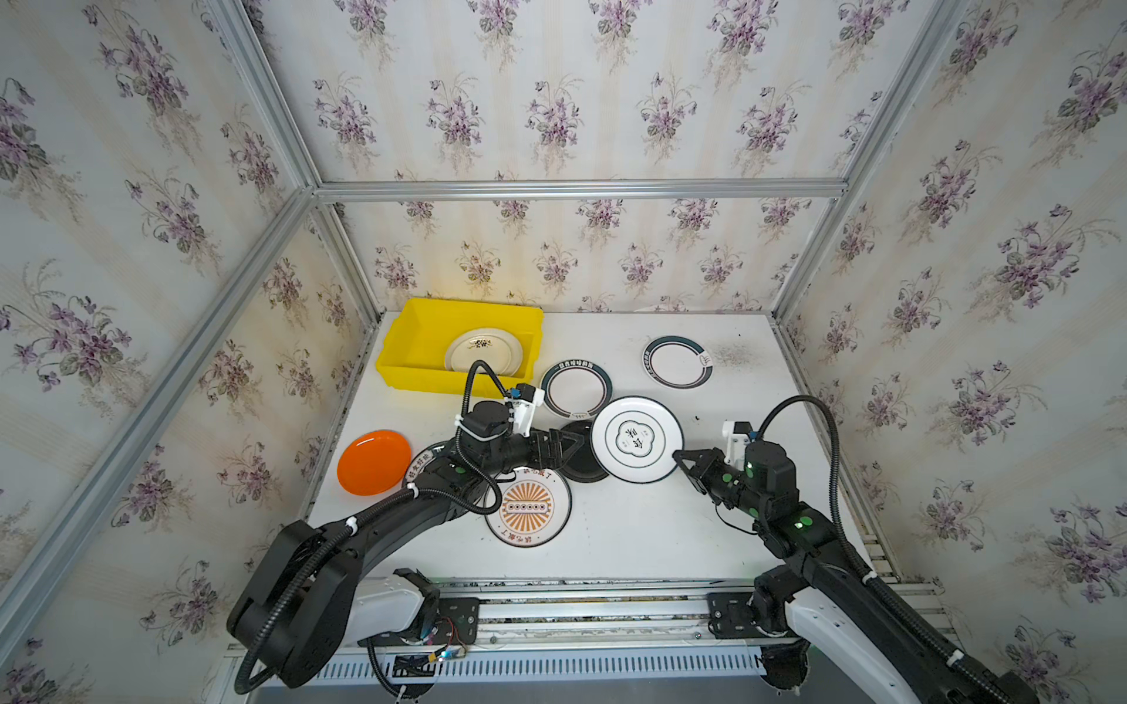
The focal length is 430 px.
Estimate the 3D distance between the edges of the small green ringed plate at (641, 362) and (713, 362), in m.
0.187
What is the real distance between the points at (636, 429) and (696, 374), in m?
0.330
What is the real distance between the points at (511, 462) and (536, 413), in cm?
9.4
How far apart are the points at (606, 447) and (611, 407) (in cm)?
8.1
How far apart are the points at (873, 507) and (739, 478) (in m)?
0.477
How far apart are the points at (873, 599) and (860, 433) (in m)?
0.580
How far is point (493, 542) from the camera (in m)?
0.825
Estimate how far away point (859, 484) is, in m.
0.968
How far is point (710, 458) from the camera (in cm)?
71.6
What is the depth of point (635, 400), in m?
0.875
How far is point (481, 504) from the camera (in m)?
0.864
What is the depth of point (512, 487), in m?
0.896
